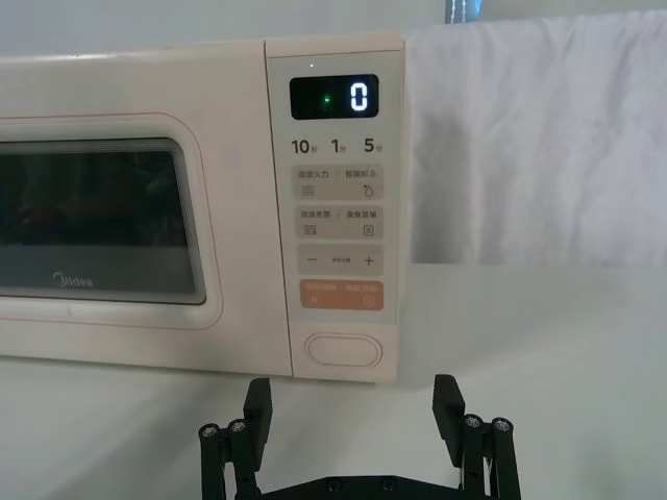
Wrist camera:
The real-world width of the keypad strip is close to 2.2 centimetres.
Between the display and the orange key, the nearer to the camera turns out to be the display.
Measured from the camera, the button is 30.7 centimetres away.
The keypad strip has a depth from the camera of 26.8 centimetres.
The distance from the keypad strip at (336,208) to the display at (334,97) is 6.8 centimetres.
In the real scene, the button at (344,347) and the orange key at (342,295) are separated by 4.4 centimetres, point to point.
